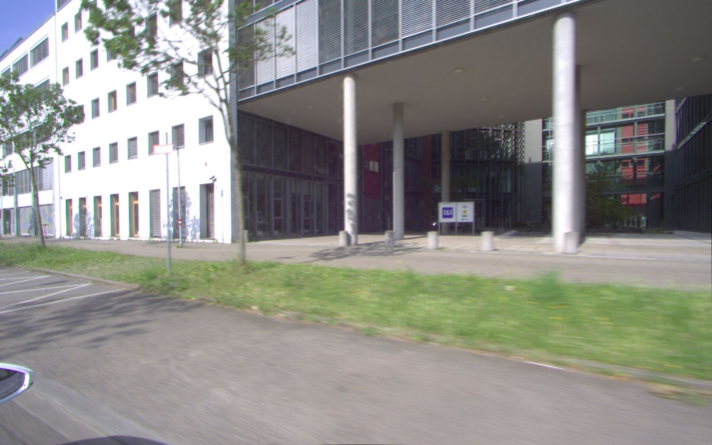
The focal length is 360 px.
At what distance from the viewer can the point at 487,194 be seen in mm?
40702

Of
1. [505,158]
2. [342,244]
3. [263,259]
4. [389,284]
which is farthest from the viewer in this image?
[505,158]

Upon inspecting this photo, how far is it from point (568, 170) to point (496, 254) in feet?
10.8

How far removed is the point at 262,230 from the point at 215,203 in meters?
4.26

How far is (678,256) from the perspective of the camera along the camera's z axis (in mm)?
10236

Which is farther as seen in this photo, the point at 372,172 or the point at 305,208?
the point at 372,172

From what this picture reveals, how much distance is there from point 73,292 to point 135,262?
377 cm

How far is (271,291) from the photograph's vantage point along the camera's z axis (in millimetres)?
6678

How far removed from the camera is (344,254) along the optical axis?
484 inches

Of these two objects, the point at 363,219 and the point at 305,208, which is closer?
the point at 305,208

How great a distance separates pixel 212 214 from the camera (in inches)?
818

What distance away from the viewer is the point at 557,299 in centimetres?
519

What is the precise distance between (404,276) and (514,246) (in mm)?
9384

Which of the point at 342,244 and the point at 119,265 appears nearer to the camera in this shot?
the point at 119,265

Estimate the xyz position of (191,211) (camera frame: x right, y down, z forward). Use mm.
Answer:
(-9388, -952, 20707)

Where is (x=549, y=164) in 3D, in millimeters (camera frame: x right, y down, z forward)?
(21810, -7084, 41209)

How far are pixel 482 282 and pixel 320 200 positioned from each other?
71.1ft

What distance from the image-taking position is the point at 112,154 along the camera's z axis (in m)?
26.2

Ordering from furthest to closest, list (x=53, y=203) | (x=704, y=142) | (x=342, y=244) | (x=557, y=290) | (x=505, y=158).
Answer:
1. (x=505, y=158)
2. (x=53, y=203)
3. (x=704, y=142)
4. (x=342, y=244)
5. (x=557, y=290)

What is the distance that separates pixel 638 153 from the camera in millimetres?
36899

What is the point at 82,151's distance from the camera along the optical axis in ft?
95.2

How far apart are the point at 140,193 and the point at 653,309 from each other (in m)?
26.5

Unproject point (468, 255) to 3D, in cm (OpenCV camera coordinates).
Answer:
(344, 77, 1112)
